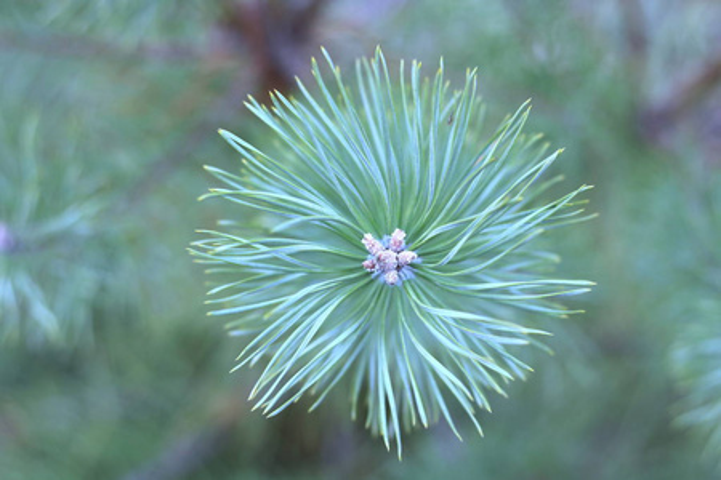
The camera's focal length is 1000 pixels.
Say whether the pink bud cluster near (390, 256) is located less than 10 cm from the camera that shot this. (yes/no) no
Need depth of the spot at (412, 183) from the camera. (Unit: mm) 246 mm
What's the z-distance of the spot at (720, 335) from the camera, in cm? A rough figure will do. 32 cm
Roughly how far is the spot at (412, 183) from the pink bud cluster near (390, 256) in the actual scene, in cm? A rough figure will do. 2 cm
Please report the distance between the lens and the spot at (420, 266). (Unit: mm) 239 mm
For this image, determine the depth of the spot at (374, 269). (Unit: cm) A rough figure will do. 23 cm
